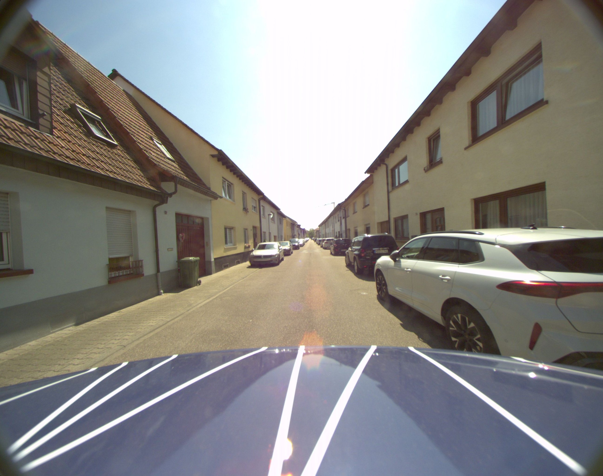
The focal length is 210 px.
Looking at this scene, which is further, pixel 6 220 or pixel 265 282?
pixel 265 282

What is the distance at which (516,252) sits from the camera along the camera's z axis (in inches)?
88.5

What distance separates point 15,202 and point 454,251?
6.97 meters

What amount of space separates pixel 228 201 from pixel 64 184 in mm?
9282

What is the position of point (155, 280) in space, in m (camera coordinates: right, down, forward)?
(-4.56, 1.26, 6.57)

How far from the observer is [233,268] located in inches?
524

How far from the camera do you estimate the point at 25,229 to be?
3708mm

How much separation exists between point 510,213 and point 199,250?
36.5ft

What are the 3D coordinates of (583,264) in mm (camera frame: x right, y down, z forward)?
(2471, 212, 1864)

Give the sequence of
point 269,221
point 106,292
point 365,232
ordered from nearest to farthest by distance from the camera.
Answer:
1. point 106,292
2. point 365,232
3. point 269,221

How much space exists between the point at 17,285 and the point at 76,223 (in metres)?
1.48

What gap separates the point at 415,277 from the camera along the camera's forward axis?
3.43m

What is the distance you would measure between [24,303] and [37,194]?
1947 mm

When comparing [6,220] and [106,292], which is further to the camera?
[106,292]

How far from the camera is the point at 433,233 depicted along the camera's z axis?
8397mm

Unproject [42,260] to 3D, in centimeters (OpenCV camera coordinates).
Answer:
(-482, 37, 393)

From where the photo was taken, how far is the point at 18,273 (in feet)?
11.8

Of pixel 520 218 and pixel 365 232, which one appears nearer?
pixel 520 218

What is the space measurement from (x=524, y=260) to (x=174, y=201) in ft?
30.0

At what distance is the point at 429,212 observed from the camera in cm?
845

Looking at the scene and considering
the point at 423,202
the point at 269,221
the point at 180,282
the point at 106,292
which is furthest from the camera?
the point at 269,221

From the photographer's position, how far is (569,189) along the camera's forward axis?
3882 millimetres

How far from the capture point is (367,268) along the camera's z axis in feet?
25.8
